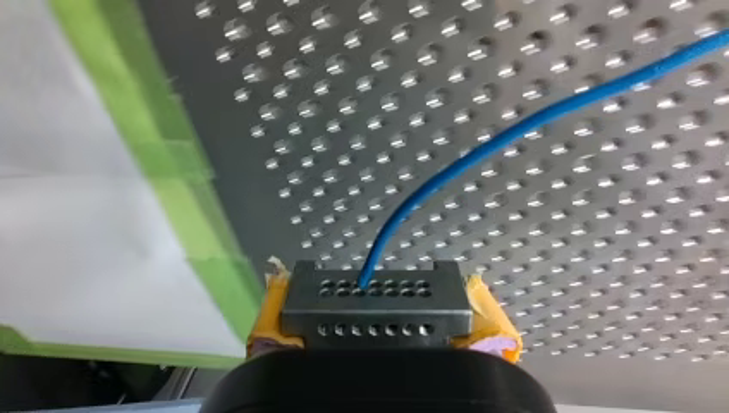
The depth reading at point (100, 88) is 0.258 m.
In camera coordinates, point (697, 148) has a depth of 0.218 m.
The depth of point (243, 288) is 0.354 m.
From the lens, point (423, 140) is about 0.241 m away.
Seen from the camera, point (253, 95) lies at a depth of 0.242 m.
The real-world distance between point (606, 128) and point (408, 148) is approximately 0.086 m.
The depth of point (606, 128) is 0.220 m.
